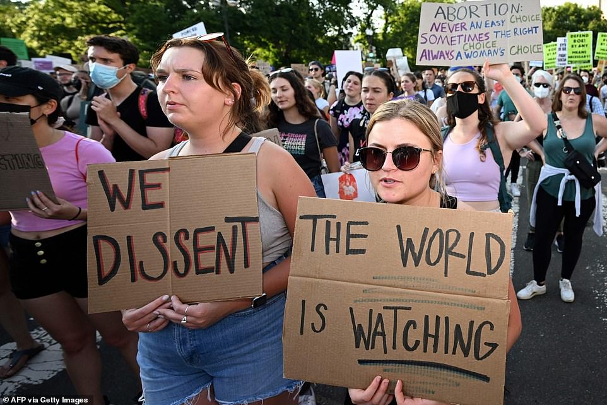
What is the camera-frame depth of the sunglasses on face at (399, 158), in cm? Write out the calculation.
Edges: (359, 152), (430, 151)
True size parallel to the image plane ≈ 24.0 cm
Size in the image = √((430 − 359)² + (152 − 151)²) = 71 px
Focal length ≈ 430 px
Distance from the camera = focal length × true size ÷ size in the image = 430 × 24.0 ÷ 71 = 145.4 cm
